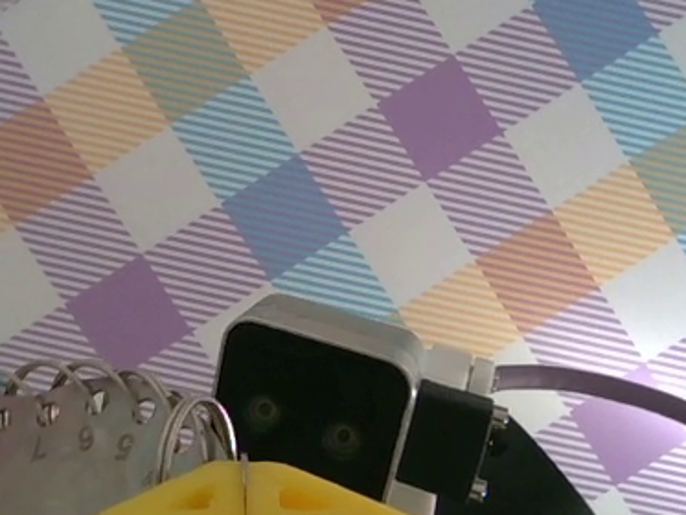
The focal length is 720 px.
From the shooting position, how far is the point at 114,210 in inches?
26.07

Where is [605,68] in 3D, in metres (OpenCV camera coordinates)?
(0.249, -0.182, 0.726)

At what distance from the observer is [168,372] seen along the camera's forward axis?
67.9 cm

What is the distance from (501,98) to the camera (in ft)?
2.338

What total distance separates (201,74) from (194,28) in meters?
0.044

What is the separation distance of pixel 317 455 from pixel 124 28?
1.934 feet

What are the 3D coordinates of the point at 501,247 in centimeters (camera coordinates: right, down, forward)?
(14.9, -1.0, 72.1)

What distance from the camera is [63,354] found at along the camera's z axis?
661mm

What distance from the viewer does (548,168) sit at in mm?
723

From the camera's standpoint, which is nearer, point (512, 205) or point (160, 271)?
point (160, 271)

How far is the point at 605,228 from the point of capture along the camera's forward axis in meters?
0.735

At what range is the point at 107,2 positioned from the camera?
65.0 cm

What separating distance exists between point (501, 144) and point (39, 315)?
47.0 centimetres

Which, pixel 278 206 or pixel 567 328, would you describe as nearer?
pixel 278 206

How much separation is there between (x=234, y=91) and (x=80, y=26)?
0.159 metres

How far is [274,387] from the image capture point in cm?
16.4

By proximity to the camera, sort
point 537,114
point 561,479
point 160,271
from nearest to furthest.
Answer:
point 561,479, point 160,271, point 537,114
